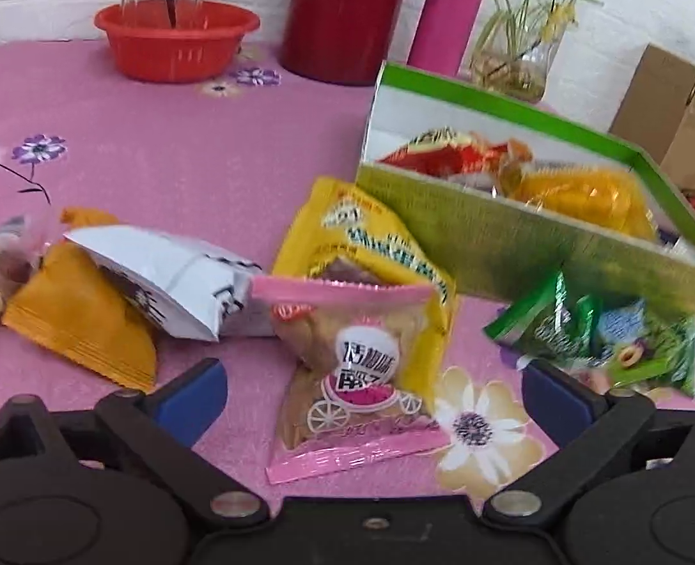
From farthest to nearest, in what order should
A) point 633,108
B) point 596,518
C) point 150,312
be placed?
point 633,108 → point 150,312 → point 596,518

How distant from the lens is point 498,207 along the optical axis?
0.242 m

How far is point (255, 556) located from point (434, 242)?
228 millimetres

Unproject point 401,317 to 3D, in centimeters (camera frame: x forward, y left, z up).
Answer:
(20.6, -2.4, -1.6)

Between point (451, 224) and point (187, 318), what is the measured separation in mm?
153

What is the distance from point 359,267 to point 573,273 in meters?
0.144

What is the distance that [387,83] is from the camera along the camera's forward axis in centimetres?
40.3

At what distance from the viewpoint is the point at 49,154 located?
0.304m

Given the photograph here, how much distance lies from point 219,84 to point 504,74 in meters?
0.380

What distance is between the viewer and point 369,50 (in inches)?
20.36

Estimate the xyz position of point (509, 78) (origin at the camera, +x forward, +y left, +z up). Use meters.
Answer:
(0.584, -0.221, 0.279)

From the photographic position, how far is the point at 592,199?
272 millimetres

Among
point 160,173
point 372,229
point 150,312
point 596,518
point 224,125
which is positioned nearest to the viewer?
point 596,518

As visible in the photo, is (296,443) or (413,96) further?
(413,96)

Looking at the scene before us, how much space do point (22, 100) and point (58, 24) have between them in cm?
23.1

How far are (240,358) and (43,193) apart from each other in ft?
0.615

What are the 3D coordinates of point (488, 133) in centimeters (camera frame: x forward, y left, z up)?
(42.1, -13.2, 14.0)

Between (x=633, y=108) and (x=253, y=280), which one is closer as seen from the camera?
(x=253, y=280)

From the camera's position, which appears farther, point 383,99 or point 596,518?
point 383,99

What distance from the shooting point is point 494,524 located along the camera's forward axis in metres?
0.056

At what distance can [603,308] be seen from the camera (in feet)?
0.924

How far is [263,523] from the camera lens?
6.0 cm

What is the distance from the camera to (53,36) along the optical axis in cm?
49.9
